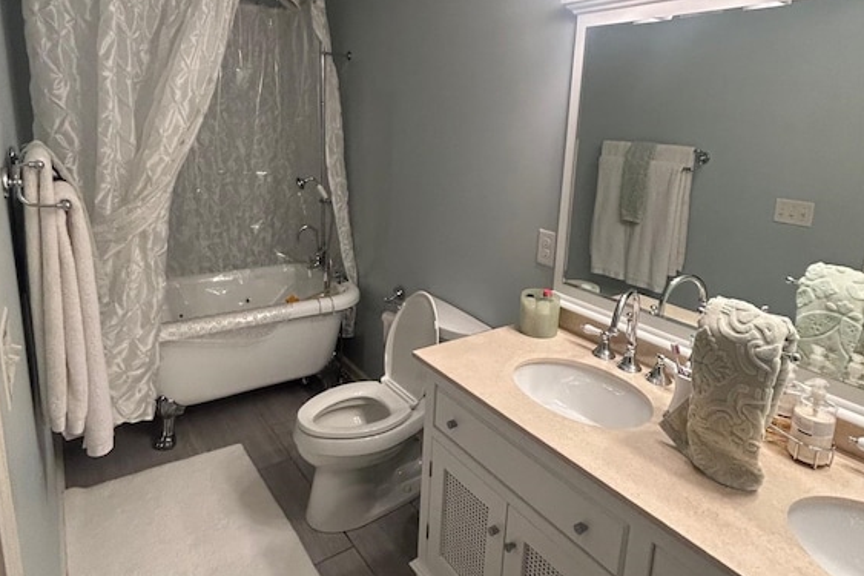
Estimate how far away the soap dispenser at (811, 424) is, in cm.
111.7
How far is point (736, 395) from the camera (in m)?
1.056
